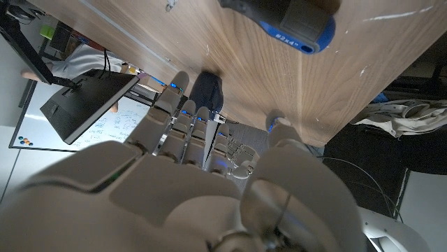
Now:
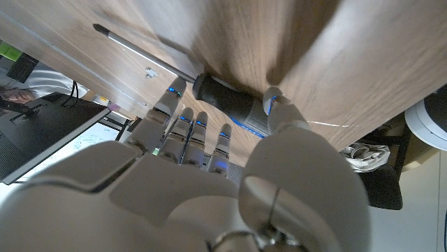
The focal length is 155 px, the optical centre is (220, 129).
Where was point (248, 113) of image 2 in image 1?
[285, 11]
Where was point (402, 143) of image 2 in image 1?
out of view
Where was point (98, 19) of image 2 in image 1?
out of view
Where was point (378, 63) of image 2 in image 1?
out of view
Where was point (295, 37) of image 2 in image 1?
out of view
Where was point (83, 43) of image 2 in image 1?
out of view
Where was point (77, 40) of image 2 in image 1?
out of view
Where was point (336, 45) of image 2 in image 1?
out of view
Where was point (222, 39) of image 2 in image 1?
out of view
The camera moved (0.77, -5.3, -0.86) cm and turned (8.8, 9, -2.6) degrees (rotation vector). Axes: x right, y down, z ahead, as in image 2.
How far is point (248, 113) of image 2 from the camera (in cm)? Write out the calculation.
Same point in image 1: (285, 11)
Lens distortion: small, but non-square pixels can throw off triangulation
Depth ≈ 15.8 cm
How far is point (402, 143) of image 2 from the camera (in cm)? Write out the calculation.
Same point in image 1: out of view, so can't triangulate
Depth ≈ 102.3 cm
